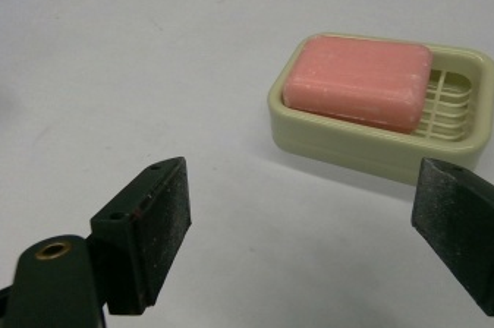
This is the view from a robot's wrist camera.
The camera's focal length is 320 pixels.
[request] What's the distance from my viewpoint to the soap dish?
[reply] 6.8 inches
[request] How far from the camera would you say the pink soap is?
[reply] 6.7 inches
[request] I need the actual distance from the pink soap seen at x=358, y=79 to the soap dish seen at x=381, y=153, not the on-screen one.
[reply] 1.6 inches
[request] How long would the pink soap be if I held it up to a ruler?
[reply] 2.8 inches
